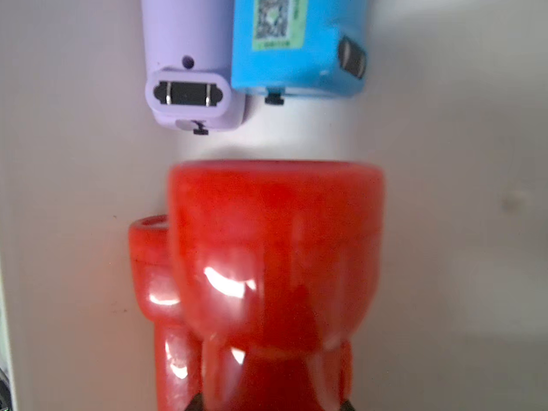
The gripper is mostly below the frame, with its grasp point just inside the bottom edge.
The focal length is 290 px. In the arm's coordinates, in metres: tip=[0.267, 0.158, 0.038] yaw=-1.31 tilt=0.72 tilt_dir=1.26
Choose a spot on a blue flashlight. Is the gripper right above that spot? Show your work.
Blue flashlight: pixel (296, 36)
Spot straight below the gripper: (269, 408)
Error right in the picture ≈ 0.012 m
Error up in the picture ≈ 0.099 m
Picture right, in the arm's axes = (cos(yaw), sin(yaw)) = (cos(-1.31), sin(-1.31)) = (0.258, -0.966)
Picture up, in the arm's axes = (-sin(yaw), cos(yaw)) = (0.966, 0.258)
Move = error right × picture right + error up × picture up = 0.012 × (0.258, -0.966) + 0.099 × (0.966, 0.258) = (0.099, 0.014) m
Goal = tip + move = (0.267, 0.158) + (0.099, 0.014) = (0.366, 0.172) m
Distance to move = √(0.099² + 0.014²) = 0.100 m
Lined up (within 0.02 m)? 0.100 ≥ 0.02, so no
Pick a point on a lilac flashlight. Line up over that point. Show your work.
Lilac flashlight: pixel (188, 49)
Spot straight below the gripper: (269, 408)
Error right in the picture ≈ -0.027 m
Error up in the picture ≈ 0.108 m
Picture right, in the arm's axes = (cos(yaw), sin(yaw)) = (cos(-1.31), sin(-1.31)) = (0.258, -0.966)
Picture up, in the arm's axes = (-sin(yaw), cos(yaw)) = (0.966, 0.258)
Move = error right × picture right + error up × picture up = -0.027 × (0.258, -0.966) + 0.108 × (0.966, 0.258) = (0.097, 0.054) m
Goal = tip + move = (0.267, 0.158) + (0.097, 0.054) = (0.364, 0.212) m
Distance to move = √(0.097² + 0.054²) = 0.111 m
Lined up already (within 0.02 m)? 0.111 ≥ 0.02, so no
